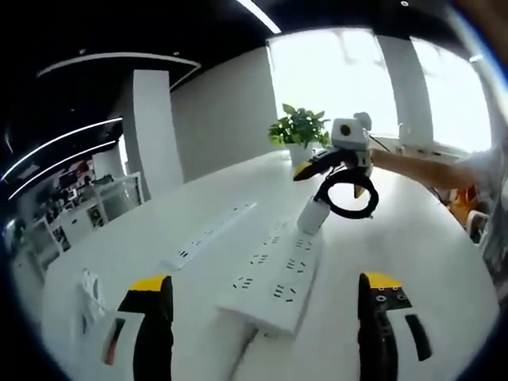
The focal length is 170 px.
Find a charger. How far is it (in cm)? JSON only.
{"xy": [312, 214], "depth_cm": 24.3}
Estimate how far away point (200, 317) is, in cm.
15.8
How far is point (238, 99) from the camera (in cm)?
225.7
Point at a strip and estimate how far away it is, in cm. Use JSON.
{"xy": [274, 274], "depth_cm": 18.3}
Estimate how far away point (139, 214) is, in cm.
53.4
